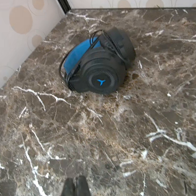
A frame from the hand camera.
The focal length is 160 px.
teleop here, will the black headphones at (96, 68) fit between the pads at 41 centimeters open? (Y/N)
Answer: Y
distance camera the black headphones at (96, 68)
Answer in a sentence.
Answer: From the lens, the black headphones at (96, 68) is about 12.6 inches away.
